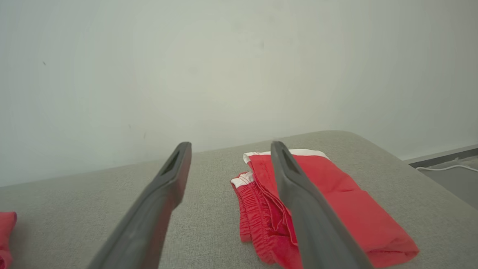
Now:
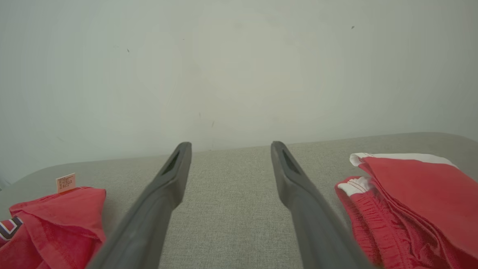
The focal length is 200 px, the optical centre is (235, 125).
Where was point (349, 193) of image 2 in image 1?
[236, 186]
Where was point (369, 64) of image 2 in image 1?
[279, 77]
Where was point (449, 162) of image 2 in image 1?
[321, 154]
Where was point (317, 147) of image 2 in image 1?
[234, 150]
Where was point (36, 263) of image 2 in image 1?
out of view
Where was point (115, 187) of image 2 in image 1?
[29, 210]
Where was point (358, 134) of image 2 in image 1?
[279, 136]
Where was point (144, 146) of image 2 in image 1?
[70, 165]
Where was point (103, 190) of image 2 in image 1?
[13, 213]
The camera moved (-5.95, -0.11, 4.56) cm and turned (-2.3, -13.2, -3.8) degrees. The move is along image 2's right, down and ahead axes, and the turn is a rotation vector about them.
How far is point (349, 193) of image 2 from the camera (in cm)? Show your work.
Match in image 1: (236, 186)
Lens distortion: small
Without the rotation = (236, 186) rotated by (2.3, 13.2, 3.8) degrees = (279, 180)
Shift in x = 279 − 349 = -70 px
Pixels from centre = 279 − 235 = 44 px
Depth = (focal length × move right − pixels from centre × move ahead) / shift = (200 × (-5.95) − 44 × 4.56) / (-70) = (-1190 − 200.64) / (-70) = -1390.64 / (-70) = 19.9 cm
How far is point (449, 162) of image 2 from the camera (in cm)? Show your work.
Match in image 1: (321, 154)
Lens distortion: too large to triangulate
Depth ≈ 22.8 cm
